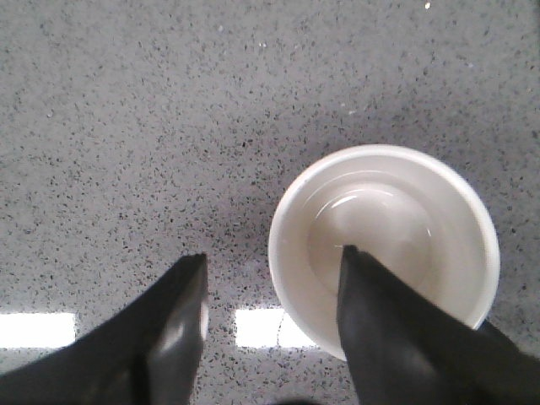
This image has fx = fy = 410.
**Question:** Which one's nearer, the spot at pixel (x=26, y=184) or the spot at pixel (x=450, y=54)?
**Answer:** The spot at pixel (x=450, y=54).

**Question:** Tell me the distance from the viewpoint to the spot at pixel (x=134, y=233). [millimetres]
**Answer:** About 292 mm.

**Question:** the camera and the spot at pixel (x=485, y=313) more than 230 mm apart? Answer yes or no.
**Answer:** No.

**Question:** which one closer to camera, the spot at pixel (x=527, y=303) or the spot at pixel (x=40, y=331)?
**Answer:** The spot at pixel (x=527, y=303).

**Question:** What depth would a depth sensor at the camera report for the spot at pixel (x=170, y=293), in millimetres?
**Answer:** About 92 mm.

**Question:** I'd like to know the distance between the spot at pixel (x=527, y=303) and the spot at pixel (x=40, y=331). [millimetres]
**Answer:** About 318 mm.

